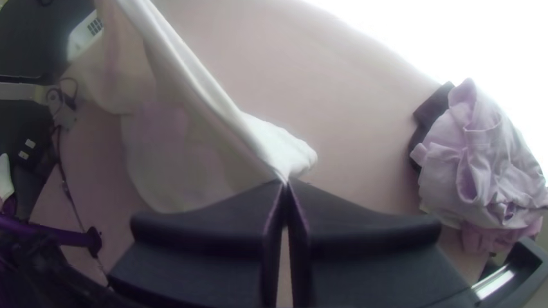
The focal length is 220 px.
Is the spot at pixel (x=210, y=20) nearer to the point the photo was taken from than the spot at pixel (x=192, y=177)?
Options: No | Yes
No
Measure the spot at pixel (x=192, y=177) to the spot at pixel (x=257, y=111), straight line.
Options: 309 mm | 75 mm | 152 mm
152 mm
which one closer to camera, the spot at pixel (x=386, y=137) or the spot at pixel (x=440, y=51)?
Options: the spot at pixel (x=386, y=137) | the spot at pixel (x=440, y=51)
the spot at pixel (x=386, y=137)
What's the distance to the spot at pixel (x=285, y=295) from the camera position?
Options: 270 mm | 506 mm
270 mm
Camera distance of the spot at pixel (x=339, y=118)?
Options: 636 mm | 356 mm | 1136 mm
356 mm
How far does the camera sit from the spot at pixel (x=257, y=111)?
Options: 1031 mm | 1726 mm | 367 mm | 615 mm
367 mm
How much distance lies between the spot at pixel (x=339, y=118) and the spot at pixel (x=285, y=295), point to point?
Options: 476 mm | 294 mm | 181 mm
294 mm
